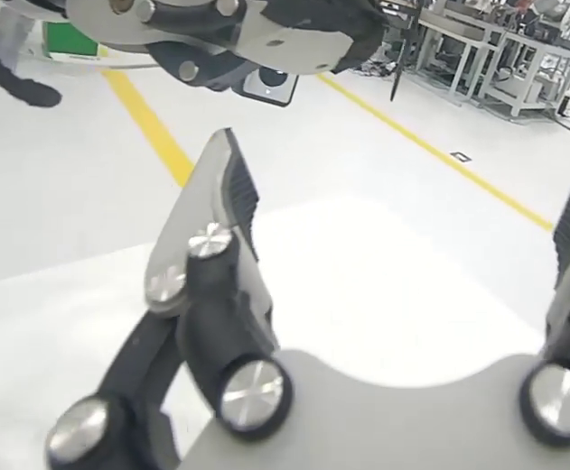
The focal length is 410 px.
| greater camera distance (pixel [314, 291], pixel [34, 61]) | pixel [34, 61] |
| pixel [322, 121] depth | 2.54 meters |
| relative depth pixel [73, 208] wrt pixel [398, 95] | -1.74 meters |
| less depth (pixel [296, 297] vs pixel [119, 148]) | pixel [296, 297] |
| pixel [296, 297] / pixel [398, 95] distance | 3.30 meters |
